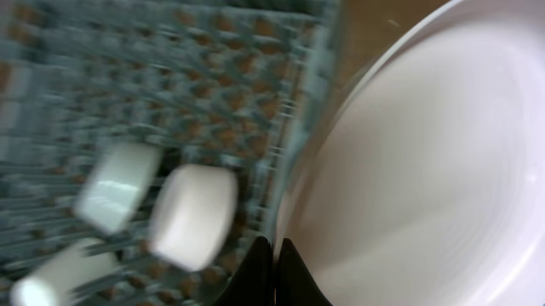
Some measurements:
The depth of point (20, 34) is 43.0 cm.
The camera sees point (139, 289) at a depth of 38.9 cm.
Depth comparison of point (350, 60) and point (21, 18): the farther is point (21, 18).
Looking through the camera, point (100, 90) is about 43.9 cm away.
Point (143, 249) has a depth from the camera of 39.5 cm.
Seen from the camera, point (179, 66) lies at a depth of 40.2 cm.
